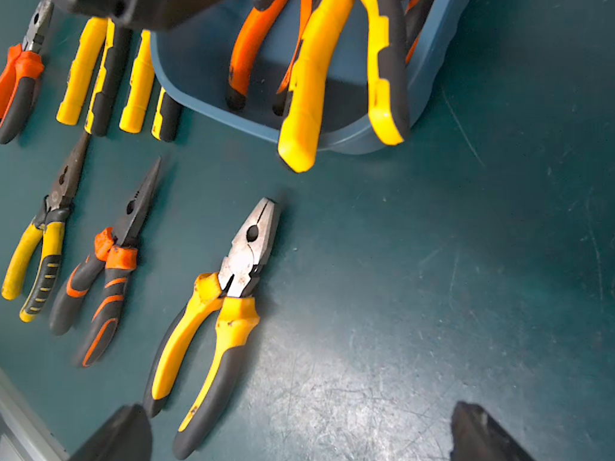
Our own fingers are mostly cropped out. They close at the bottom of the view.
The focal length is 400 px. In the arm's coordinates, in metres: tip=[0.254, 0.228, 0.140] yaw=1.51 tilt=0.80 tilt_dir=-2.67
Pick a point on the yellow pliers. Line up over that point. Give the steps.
Yellow pliers: pixel (223, 290)
Spot straight below the gripper: (409, 358)
Offset right in the image ≈ -0.109 m
Offset up in the image ≈ 0.031 m
Image right, in the arm's axes = (cos(yaw), sin(yaw)) = (cos(1.51), sin(1.51)) = (0.061, 0.998)
Image up, in the arm's axes = (-sin(yaw), cos(yaw)) = (-0.998, 0.061)
Move = offset right · image right + offset up · image up = -0.109 · (0.061, 0.998) + 0.031 · (-0.998, 0.061) = (-0.038, -0.107) m
New position = tip + move = (0.254, 0.228) + (-0.038, -0.107) = (0.216, 0.121) m
Length of the move = √((-0.038)² + (-0.107)²) = 0.114 m
Lined up to begin with (within 0.02 m)? 0.114 ≥ 0.02, so no
